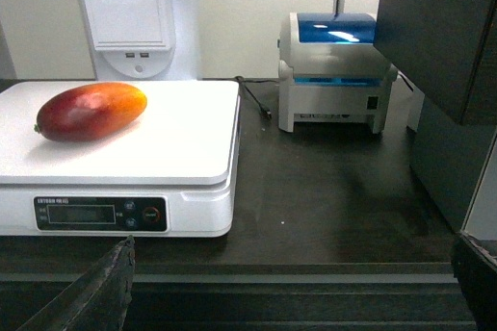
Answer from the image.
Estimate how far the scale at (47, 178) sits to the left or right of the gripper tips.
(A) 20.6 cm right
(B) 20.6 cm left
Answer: B
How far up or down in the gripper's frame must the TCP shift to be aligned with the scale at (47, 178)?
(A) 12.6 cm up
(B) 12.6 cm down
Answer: B
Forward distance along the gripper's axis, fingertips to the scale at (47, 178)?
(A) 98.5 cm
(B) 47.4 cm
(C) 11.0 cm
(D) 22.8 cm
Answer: D
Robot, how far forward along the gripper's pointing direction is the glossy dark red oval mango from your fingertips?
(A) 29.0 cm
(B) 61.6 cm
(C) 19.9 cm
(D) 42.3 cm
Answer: A
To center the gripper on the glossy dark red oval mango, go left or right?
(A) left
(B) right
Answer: A
